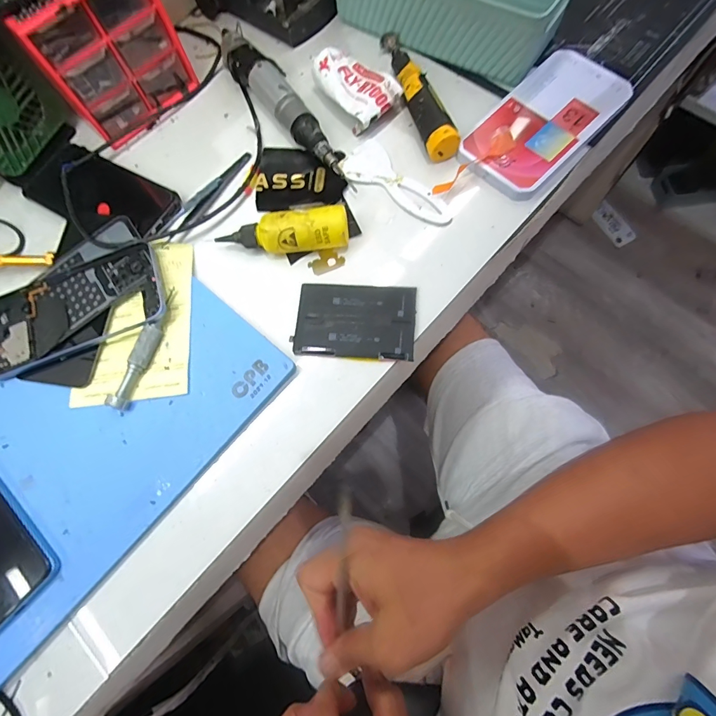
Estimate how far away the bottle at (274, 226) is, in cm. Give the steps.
Edge pixels: (215, 241), (348, 224)
True span parallel to the image plane ≈ 12.2 cm
Span in pixels = sqrt((348 - 215)^2 + (241 - 224)^2) = 134 px
Focal length ≈ 390 px
Depth = focal length * true span / span in pixels = 390 * 12.2 / 134 = 35.5 cm
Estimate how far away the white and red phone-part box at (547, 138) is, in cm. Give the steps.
Edge pixels: (489, 182), (603, 67)
True span parallel to the image plane ≈ 16.0 cm
Span in pixels = sqrt((603 - 489)^2 + (182 - 67)^2) = 162 px
Depth = focal length * true span / span in pixels = 390 * 16.0 / 162 = 38.5 cm
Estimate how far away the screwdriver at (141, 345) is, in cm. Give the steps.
Edge pixels: (170, 294), (112, 408)
True span parallel to the image plane ≈ 11.0 cm
Span in pixels = sqrt((170 - 112)^2 + (408 - 294)^2) = 128 px
Depth = focal length * true span / span in pixels = 390 * 11.0 / 128 = 33.5 cm
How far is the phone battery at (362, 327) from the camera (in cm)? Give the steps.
Edge pixels: (296, 319), (415, 324)
True span parallel to the image plane ≈ 10.5 cm
Span in pixels = sqrt((415 - 296)^2 + (324 - 319)^2) = 119 px
Depth = focal length * true span / span in pixels = 390 * 10.5 / 119 = 34.4 cm
